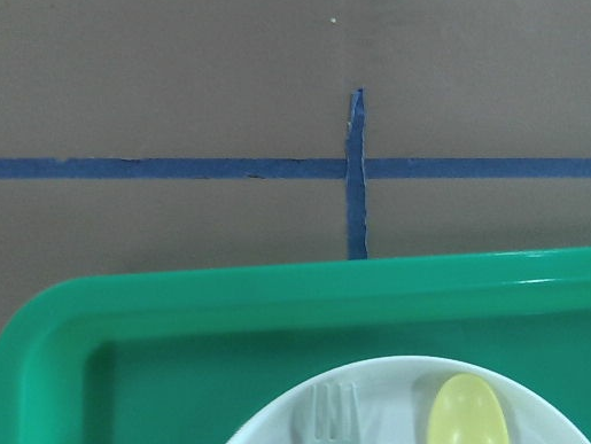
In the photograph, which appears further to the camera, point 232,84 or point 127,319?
point 232,84

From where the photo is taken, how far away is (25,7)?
0.263 m

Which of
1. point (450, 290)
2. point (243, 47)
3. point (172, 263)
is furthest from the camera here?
point (243, 47)

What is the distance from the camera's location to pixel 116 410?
0.713ft

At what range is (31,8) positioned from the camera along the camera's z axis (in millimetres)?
263

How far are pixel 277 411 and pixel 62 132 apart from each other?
0.158 m

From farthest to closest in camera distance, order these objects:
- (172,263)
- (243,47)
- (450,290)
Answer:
1. (243,47)
2. (172,263)
3. (450,290)

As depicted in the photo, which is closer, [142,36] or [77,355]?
[77,355]

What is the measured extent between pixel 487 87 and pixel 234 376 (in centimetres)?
18.1

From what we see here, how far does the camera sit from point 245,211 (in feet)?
0.802

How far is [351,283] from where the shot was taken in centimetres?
20.2

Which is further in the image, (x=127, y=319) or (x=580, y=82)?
(x=580, y=82)

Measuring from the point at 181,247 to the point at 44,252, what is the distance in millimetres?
59

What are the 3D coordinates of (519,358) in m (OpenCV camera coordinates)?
(0.099, 0.060, 0.228)

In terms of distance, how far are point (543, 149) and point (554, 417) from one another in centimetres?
12.4

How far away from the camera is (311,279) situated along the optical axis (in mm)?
202

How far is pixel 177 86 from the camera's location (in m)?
0.256

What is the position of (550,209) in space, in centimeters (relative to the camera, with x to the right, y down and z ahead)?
(12.1, -0.6, 24.9)

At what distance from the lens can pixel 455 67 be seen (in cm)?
26.1

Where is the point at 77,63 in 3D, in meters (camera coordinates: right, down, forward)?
(-0.102, -0.074, 0.257)

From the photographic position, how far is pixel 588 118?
25.7 cm

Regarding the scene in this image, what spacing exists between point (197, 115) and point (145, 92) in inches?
1.06

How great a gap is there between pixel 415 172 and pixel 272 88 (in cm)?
7.9
